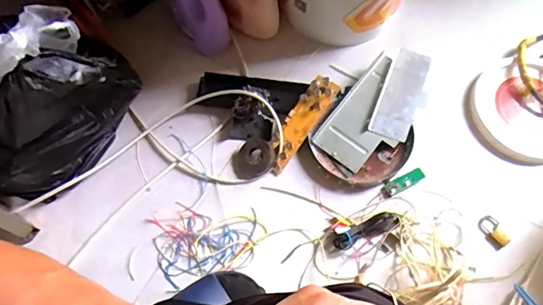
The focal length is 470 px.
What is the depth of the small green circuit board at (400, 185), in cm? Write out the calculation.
Edges: (382, 193), (423, 171)
Actual size: about 8.6 cm
Size in the image = sqrt((423 - 382)^2 + (193 - 171)^2) = 47 px
Depth = focal length * actual size / size in the image = 470 * 8.6 / 47 = 86.0 cm
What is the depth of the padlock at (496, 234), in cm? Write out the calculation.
Edges: (481, 217), (506, 245)
Actual size: about 6.7 cm
Size in the image = sqrt((506 - 481)^2 + (245 - 217)^2) = 38 px
Depth = focal length * actual size / size in the image = 470 * 6.7 / 38 = 82.9 cm
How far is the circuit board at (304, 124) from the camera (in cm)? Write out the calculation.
Edges: (339, 85), (273, 173)
Actual size: about 20.8 cm
Size in the image = sqrt((339 - 273)^2 + (173 - 85)^2) = 110 px
Depth = focal length * actual size / size in the image = 470 * 20.8 / 110 = 88.9 cm
